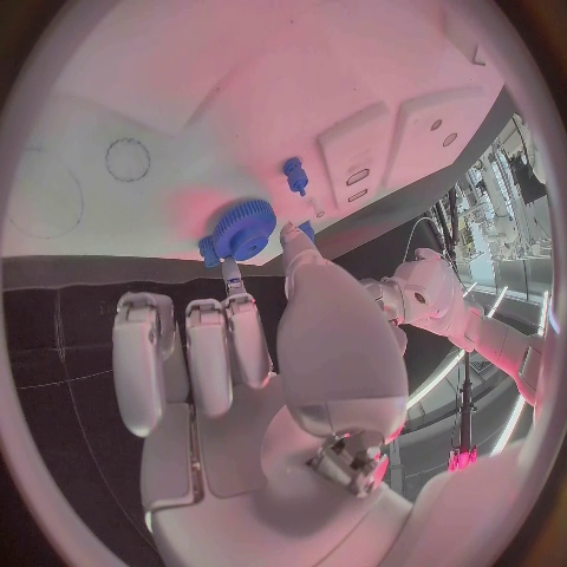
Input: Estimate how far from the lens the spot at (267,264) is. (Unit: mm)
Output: 343
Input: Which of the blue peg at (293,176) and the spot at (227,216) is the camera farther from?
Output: spot at (227,216)
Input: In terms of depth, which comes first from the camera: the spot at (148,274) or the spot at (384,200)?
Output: spot at (148,274)
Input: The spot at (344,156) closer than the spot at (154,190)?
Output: no
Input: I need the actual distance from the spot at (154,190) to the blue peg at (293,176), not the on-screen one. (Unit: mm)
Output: 92
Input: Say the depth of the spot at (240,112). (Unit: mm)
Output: 58
